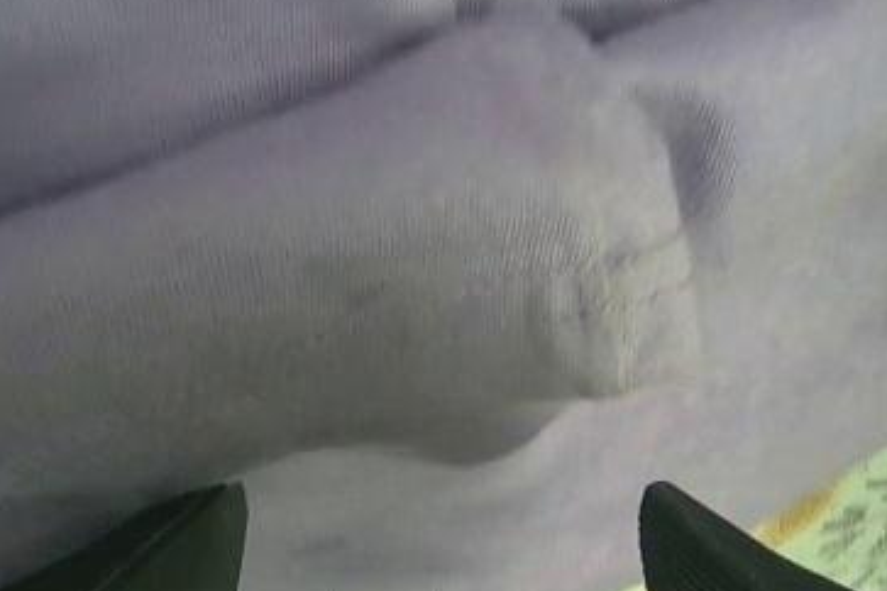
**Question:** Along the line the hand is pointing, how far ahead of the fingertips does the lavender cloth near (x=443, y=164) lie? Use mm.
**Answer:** 7

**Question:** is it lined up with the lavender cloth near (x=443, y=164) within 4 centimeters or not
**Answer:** Nope.

